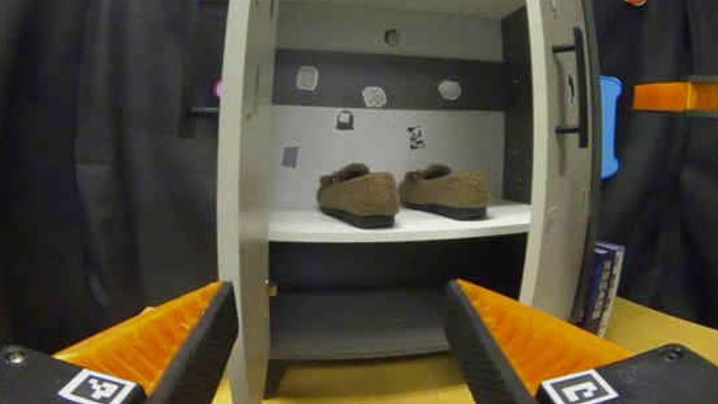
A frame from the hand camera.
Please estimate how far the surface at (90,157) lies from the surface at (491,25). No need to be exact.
Measured point to point, the surface at (90,157) and the surface at (491,25) are 0.87 m apart.
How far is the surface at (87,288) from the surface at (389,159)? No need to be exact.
Measured in 3D, the distance from the surface at (87,288) to the surface at (389,159) is 0.68 m.
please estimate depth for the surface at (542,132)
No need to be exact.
The scene depth at the surface at (542,132) is 0.35 m.
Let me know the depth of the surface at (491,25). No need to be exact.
In this image, the depth of the surface at (491,25) is roughly 0.77 m.
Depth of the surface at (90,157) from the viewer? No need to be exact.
The range from the camera to the surface at (90,157) is 0.70 m.
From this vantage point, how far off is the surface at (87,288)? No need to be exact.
From where the picture was taken, the surface at (87,288) is about 0.71 m away.
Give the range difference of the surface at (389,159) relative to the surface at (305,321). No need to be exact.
With the surface at (305,321) set to zero depth, the surface at (389,159) sits at 0.14 m.
